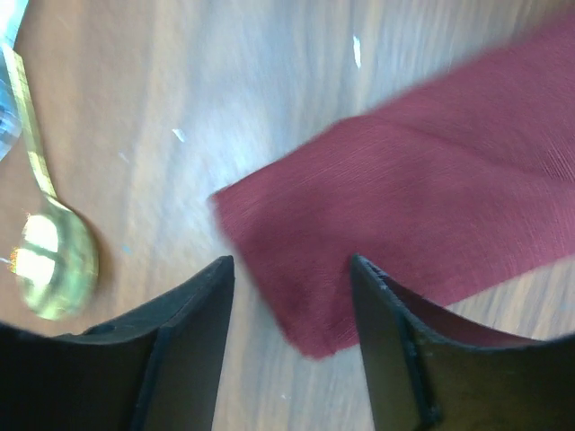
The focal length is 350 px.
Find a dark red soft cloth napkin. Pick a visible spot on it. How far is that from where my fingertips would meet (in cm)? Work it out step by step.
Where the fingertips would meet: at (291, 263), depth ~ 14.9 cm
Dark red soft cloth napkin: at (446, 184), depth ~ 15.0 cm
Ahead = object depth - fingertip depth = 15.0 - 14.9 = 0.1 cm
Right of the fingertips ~ 6.6 cm
Down from the fingertips ~ -3.4 cm
Distance = sqrt(ahead**2 + right**2 + down**2) = sqrt(0.1**2 + 6.6**2 + (-3.4)**2) = 7.4 cm
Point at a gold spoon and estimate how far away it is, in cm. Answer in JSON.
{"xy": [55, 260], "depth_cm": 16.6}
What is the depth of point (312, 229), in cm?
16.5
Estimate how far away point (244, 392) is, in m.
0.191
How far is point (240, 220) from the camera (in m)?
0.169
